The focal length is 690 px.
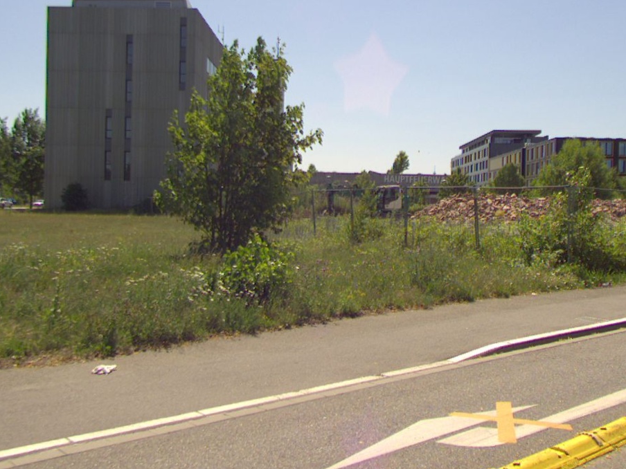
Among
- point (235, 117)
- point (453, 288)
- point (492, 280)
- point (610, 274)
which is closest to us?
point (453, 288)

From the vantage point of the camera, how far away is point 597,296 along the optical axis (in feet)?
38.6

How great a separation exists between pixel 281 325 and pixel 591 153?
6852 cm

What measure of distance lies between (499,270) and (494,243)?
14.8 feet

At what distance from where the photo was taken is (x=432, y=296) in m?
10.3

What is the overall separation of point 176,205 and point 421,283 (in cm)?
736

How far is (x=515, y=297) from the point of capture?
37.2 ft

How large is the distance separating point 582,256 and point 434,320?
6946 mm

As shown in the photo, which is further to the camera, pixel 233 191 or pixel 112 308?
pixel 233 191

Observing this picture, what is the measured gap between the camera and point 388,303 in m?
10.0

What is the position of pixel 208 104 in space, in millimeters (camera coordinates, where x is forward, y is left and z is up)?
(16123, 2460, 2958)

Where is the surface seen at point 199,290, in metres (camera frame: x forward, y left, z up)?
(8.73, 1.44, -0.67)

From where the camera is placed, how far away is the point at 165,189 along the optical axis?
52.1 feet

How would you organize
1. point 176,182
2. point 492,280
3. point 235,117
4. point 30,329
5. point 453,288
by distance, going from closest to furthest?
point 30,329, point 453,288, point 492,280, point 235,117, point 176,182

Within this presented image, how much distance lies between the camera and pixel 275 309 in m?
8.66

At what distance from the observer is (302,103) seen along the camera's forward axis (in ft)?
55.6

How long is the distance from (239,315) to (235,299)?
242mm

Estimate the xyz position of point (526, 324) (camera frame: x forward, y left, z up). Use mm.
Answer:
(8933, -2765, -1116)

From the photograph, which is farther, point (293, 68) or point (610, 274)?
point (293, 68)

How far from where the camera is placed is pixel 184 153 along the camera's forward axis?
55.6ft

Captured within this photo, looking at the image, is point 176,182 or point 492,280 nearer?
point 492,280

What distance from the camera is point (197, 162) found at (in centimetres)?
1687

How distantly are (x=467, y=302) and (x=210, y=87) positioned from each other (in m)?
9.33
